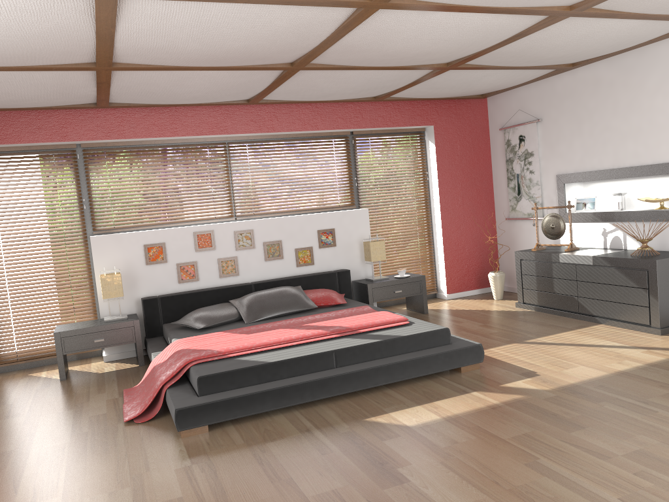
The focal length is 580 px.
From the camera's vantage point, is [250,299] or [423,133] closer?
[250,299]

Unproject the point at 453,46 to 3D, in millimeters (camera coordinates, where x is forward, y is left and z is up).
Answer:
(4148, -854, 1462)

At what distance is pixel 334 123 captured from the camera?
21.0 ft

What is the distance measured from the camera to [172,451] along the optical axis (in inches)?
128

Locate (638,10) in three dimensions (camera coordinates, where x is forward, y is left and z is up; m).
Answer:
(3.80, -2.00, 1.58)

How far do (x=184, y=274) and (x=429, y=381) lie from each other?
2844mm

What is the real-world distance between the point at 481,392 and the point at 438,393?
0.90ft

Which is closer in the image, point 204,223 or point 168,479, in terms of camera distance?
point 168,479

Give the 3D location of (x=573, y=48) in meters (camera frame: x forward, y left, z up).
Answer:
(4.52, -1.86, 1.58)

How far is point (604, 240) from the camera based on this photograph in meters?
5.75

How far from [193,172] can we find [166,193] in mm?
350

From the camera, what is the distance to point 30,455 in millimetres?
3380

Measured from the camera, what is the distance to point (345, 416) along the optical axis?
353 cm

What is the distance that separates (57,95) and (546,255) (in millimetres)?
4611

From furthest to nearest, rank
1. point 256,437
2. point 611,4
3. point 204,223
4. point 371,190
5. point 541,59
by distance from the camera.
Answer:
point 371,190 > point 204,223 > point 541,59 > point 611,4 > point 256,437

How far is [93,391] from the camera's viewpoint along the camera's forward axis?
4.58 m

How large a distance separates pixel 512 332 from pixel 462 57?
241 centimetres

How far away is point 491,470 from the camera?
268 cm

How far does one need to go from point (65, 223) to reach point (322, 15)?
3629 millimetres

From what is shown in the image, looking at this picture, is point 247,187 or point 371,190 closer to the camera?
point 247,187

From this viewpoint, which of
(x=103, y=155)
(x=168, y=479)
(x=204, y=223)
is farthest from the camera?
(x=204, y=223)

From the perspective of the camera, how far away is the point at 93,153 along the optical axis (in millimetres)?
5676

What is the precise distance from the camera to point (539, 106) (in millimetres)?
6360
